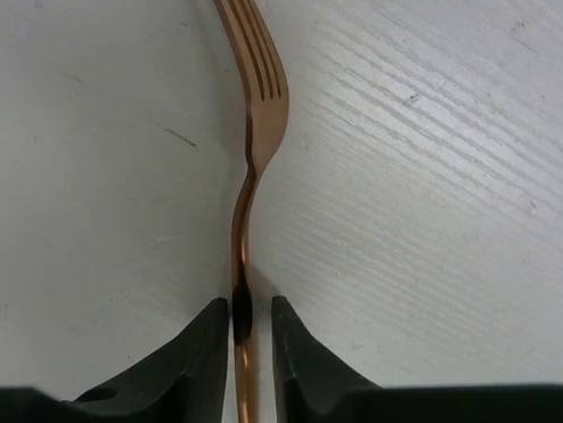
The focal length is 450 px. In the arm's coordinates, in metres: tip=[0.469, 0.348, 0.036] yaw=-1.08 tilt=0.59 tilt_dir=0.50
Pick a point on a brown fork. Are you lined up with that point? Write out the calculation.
Brown fork: pixel (256, 56)
Spot straight below the gripper: (249, 306)
Offset right in the image ≈ 0.004 m
Offset up in the image ≈ 0.076 m
Image right, in the arm's axes = (cos(yaw), sin(yaw)) = (cos(-1.08), sin(-1.08)) = (0.471, -0.882)
Image up, in the arm's axes = (-sin(yaw), cos(yaw)) = (0.882, 0.471)
Move = offset right × image right + offset up × image up = 0.004 × (0.471, -0.882) + 0.076 × (0.882, 0.471) = (0.069, 0.032) m
Target = tip + move = (0.469, 0.348) + (0.069, 0.032) = (0.538, 0.380) m
Distance to move = √(0.069² + 0.032²) = 0.076 m
Lined up (within 0.02 m)? 0.076 ≥ 0.02, so no
